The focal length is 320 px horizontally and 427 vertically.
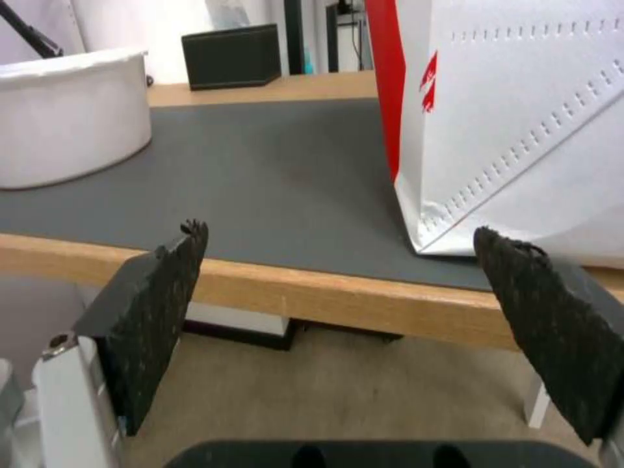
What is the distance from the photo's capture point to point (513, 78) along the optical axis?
0.571 ft

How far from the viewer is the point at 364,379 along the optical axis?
107.8 centimetres

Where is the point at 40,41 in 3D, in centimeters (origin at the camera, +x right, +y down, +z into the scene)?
(-67.8, -35.7, 79.3)

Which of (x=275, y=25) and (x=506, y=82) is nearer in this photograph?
(x=506, y=82)

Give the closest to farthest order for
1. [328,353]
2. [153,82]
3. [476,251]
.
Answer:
[476,251]
[153,82]
[328,353]

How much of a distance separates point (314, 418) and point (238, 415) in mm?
248

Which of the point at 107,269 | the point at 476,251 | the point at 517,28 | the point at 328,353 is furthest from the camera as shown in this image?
the point at 328,353

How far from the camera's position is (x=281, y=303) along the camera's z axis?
233 millimetres

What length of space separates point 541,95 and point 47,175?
1.524 feet

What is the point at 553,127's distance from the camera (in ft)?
0.57

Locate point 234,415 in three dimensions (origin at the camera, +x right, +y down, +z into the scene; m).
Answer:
(-0.253, 0.448, 1.034)

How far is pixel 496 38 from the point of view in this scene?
0.17 m

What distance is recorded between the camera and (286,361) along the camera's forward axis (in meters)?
1.17

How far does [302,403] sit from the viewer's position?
3.406 ft

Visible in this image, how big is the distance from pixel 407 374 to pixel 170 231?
3.261 feet

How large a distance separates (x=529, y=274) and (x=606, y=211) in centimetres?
13.4

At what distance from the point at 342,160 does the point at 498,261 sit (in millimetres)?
249

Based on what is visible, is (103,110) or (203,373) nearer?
(103,110)

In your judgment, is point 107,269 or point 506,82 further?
point 107,269

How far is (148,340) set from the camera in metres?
0.09

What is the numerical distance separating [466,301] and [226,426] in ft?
3.25

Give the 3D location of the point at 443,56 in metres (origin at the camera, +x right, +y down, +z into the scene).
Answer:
(0.076, -0.076, 0.182)

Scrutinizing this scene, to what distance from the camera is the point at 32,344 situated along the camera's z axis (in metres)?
0.96
